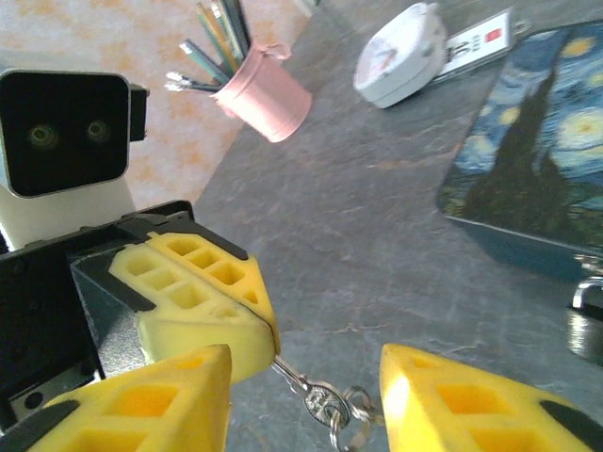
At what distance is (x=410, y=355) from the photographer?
83 millimetres

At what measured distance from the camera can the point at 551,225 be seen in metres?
0.17

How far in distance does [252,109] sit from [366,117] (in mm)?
162

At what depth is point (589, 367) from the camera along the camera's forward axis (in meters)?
0.20

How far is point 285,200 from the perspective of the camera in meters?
0.47

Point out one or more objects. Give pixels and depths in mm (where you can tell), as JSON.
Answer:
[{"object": "cup", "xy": [268, 103], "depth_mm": 493}, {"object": "key", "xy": [300, 381]}, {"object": "small split ring", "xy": [354, 410]}]

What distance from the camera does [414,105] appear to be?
379 mm

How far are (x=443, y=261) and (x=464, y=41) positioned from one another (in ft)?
0.73

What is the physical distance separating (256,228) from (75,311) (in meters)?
0.35

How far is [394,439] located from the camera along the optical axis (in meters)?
0.08

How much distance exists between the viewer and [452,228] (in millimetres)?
287

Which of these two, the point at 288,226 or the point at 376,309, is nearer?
the point at 376,309

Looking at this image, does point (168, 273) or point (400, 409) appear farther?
point (168, 273)

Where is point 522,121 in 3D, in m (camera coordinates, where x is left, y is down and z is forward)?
(-0.119, -0.055, 0.200)

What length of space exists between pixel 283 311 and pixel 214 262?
25.0 centimetres

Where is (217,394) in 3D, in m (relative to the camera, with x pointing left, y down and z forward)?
(0.019, 0.036, 0.078)

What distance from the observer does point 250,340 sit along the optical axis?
0.360ft

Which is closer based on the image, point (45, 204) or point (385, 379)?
point (385, 379)
